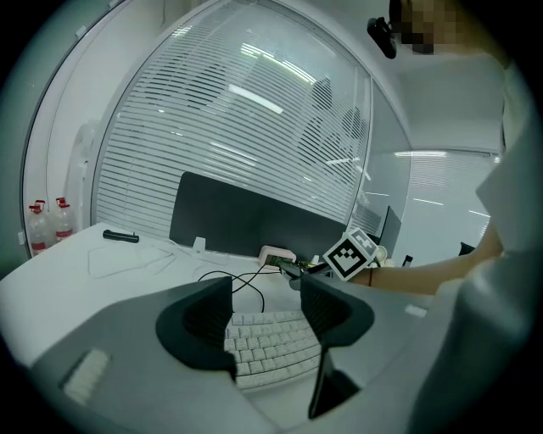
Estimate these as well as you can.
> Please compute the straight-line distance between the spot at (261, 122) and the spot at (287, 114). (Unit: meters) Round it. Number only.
0.14
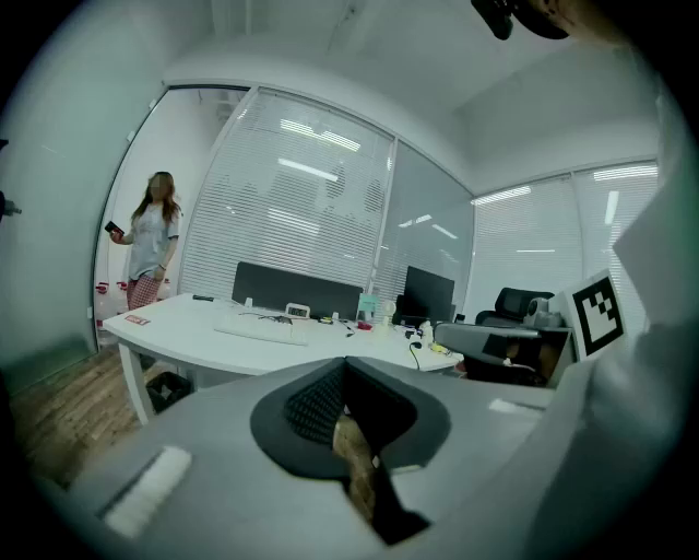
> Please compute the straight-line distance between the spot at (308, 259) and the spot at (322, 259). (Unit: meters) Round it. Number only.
0.09
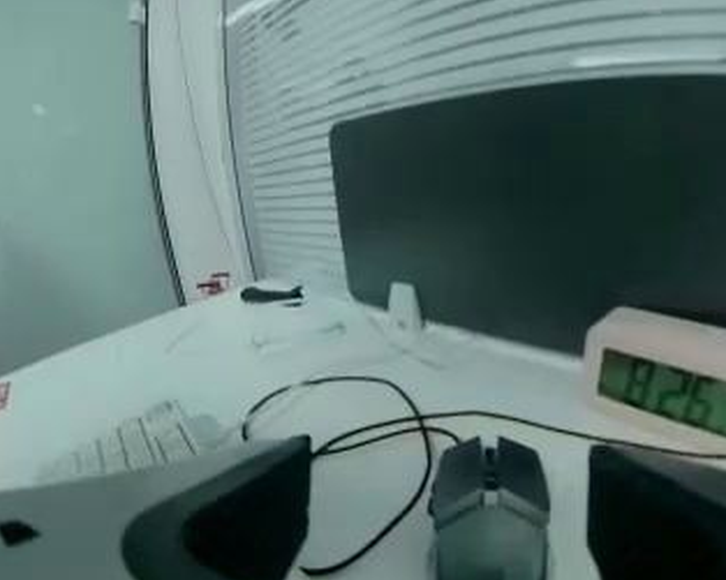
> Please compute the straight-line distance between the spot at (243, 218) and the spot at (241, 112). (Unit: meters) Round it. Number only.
0.22
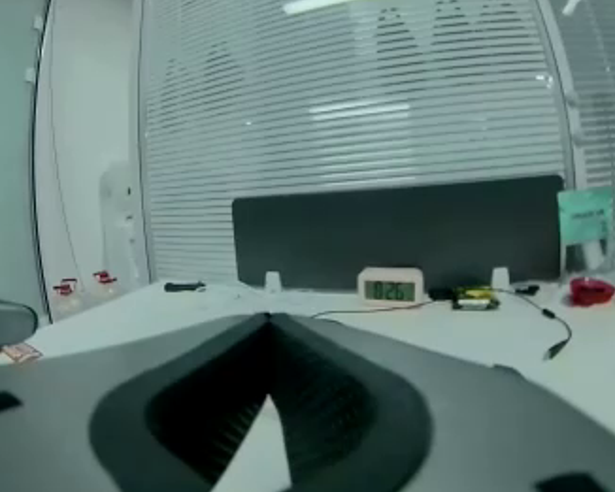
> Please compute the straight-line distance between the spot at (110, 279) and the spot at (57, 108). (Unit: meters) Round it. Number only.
1.16
